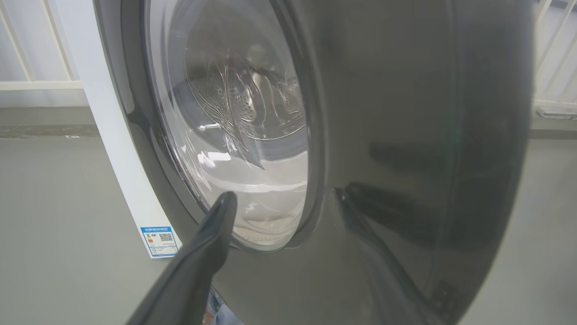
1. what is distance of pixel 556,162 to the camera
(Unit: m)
The camera sees pixel 556,162 at a depth of 1.183 m.
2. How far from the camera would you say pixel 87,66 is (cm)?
Relative to the camera, pixel 87,66 sits at a depth of 34.6 cm.
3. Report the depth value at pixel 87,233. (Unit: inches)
Along the camera's viewing axis, pixel 87,233 is 26.0 in out.
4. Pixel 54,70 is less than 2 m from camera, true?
Yes
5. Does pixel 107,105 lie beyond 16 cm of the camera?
Yes
